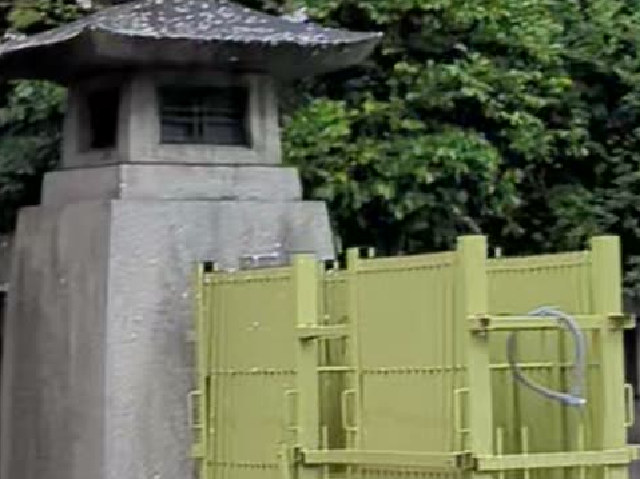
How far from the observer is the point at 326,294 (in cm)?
813

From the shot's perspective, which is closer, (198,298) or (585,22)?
(198,298)

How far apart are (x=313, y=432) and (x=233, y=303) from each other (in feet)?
2.98

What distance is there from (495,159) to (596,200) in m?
1.16

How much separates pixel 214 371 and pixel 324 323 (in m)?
0.87

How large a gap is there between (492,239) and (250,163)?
3.95 meters

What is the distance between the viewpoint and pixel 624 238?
1315cm

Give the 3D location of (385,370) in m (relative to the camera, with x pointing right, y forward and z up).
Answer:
(0.24, 7.51, -0.49)

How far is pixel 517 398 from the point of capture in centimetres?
750

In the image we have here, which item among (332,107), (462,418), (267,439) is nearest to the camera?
(462,418)

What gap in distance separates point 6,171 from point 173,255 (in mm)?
3636

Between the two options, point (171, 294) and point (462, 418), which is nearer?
point (462, 418)

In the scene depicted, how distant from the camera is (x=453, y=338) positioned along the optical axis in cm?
706

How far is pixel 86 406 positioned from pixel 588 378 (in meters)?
2.58

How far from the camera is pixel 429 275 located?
720 cm

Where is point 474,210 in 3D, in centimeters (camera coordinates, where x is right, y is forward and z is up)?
(96, 1252, 18)

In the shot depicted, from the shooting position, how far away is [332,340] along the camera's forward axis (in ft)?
26.7

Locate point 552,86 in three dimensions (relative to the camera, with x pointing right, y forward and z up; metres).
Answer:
(1.46, 12.60, 0.96)

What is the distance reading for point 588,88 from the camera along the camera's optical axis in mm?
13147

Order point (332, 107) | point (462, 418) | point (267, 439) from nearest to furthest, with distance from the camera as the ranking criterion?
point (462, 418)
point (267, 439)
point (332, 107)

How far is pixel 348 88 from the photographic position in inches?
495

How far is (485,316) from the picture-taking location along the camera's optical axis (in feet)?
22.6
